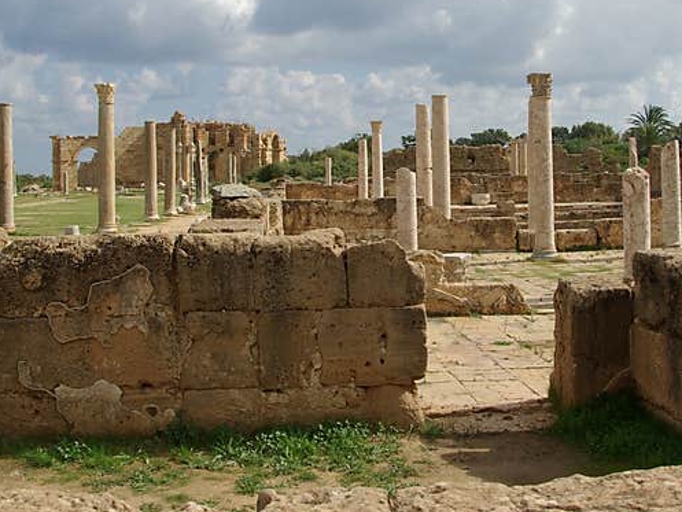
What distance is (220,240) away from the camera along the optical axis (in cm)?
686

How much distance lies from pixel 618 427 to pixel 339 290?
8.03 feet

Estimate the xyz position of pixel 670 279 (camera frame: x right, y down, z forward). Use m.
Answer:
(2.57, 0.19, 6.47)

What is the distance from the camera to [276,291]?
6805mm

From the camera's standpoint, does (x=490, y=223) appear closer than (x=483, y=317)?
No

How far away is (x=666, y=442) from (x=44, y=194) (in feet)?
189

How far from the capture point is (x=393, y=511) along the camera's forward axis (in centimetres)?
362

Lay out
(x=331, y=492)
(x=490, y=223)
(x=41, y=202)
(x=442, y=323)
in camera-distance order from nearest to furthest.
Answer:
(x=331, y=492) < (x=442, y=323) < (x=490, y=223) < (x=41, y=202)

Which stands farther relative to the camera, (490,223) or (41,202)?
(41,202)

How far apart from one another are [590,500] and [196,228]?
7.15 metres

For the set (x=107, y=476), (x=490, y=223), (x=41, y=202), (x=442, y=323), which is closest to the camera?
(x=107, y=476)

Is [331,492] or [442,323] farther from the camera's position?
[442,323]

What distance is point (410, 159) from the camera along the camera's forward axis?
47.5 metres

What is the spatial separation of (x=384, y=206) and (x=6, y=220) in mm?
11065

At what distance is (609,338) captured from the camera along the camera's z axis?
7.31m

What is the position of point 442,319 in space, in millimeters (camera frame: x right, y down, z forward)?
(1634, 1008, 13628)

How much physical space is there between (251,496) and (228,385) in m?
1.38

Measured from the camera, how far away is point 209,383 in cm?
689

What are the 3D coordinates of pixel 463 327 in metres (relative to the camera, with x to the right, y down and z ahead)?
(1.86, 1.08, 12.87)

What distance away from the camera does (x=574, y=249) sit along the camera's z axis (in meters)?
24.1

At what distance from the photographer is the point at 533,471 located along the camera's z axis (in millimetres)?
6020

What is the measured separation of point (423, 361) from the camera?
22.6 ft

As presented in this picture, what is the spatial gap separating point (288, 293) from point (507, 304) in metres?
7.92
